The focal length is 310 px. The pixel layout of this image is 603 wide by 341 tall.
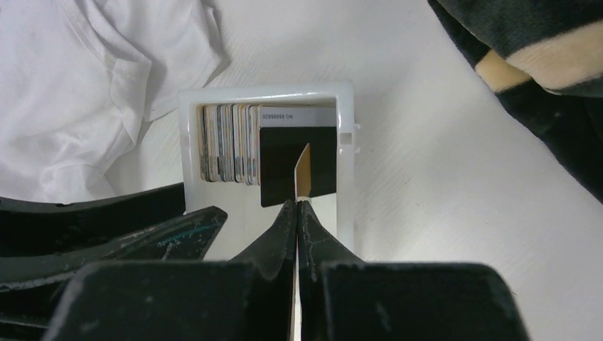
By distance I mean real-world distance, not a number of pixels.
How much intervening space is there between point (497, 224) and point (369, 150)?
116 millimetres

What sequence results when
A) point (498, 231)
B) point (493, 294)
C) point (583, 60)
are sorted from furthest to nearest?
point (498, 231), point (583, 60), point (493, 294)

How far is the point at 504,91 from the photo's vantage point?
21.1 cm

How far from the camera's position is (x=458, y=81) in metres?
0.233

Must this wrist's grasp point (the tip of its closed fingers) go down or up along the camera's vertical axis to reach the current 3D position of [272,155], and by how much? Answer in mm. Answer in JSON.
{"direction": "up", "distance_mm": 27}

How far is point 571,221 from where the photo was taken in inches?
8.97

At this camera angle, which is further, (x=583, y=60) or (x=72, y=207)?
(x=72, y=207)

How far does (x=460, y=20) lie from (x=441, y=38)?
0.137ft

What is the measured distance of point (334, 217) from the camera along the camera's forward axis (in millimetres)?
273

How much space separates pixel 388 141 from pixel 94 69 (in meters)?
0.263

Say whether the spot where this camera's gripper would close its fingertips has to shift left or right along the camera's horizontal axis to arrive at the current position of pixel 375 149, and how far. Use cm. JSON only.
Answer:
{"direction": "right", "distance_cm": 6.5}

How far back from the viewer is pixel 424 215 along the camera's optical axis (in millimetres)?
254

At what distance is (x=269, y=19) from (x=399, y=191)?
0.603 feet

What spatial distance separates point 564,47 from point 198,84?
10.34 inches

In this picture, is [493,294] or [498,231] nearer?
[493,294]

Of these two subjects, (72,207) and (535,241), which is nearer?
(72,207)

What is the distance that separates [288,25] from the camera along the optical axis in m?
0.260

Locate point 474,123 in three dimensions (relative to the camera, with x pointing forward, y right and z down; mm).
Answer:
(234, 134, -37)

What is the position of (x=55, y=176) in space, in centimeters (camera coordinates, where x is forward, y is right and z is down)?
(29.5, -23.6, 0.5)

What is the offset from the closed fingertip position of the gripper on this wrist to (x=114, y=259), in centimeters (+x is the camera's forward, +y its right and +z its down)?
(0.0, -8.9, 2.6)

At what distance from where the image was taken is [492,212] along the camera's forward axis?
241mm

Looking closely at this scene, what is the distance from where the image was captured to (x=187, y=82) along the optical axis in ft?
0.950

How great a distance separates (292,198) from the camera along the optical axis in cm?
20.7

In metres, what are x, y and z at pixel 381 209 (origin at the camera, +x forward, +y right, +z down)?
(0.263, 0.070, 0.033)

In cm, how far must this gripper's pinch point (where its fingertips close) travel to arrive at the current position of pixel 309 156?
7.0

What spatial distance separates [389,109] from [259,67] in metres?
0.119

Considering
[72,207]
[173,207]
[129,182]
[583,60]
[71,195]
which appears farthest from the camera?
[129,182]
